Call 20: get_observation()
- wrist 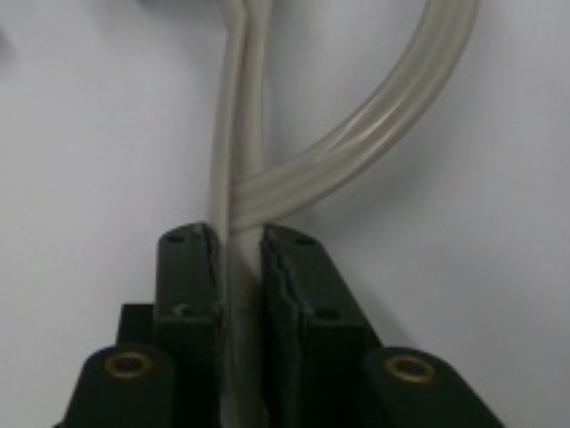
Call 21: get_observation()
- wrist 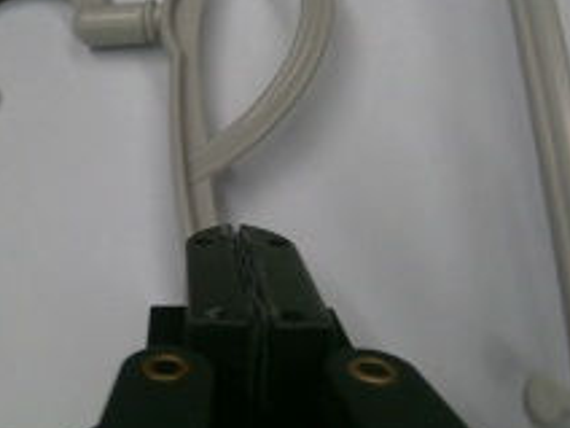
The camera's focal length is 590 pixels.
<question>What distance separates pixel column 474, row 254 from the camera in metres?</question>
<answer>0.160</answer>
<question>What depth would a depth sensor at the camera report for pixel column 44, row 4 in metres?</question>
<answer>0.199</answer>
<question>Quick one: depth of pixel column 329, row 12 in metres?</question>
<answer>0.181</answer>
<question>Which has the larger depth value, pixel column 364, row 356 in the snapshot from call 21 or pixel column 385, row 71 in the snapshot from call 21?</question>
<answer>pixel column 385, row 71 in the snapshot from call 21</answer>
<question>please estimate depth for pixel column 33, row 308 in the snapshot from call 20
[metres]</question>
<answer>0.117</answer>
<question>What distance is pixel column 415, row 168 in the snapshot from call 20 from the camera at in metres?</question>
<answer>0.136</answer>
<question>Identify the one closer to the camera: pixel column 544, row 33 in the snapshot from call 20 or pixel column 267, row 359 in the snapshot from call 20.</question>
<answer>pixel column 267, row 359 in the snapshot from call 20</answer>
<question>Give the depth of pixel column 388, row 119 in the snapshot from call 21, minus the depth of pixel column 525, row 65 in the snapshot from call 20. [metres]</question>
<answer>0.031</answer>
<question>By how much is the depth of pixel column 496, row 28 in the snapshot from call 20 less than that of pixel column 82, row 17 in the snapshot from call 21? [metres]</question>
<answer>0.033</answer>
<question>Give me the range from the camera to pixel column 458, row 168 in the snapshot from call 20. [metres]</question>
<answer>0.137</answer>
